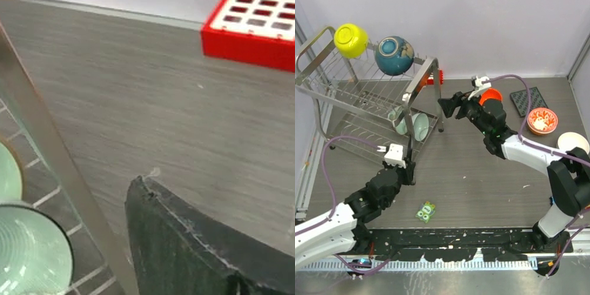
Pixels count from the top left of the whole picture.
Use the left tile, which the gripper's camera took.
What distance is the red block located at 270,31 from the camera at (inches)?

I'd estimate 18.7 inches.

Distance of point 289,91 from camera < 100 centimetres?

yes

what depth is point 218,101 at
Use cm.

Point 218,101 sits about 48.0 centimetres away.

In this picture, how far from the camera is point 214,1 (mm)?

Roughly 546 millimetres.

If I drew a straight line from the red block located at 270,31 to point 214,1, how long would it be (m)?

roughly 0.093 metres

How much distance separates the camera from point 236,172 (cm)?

The depth is 43.1 centimetres.

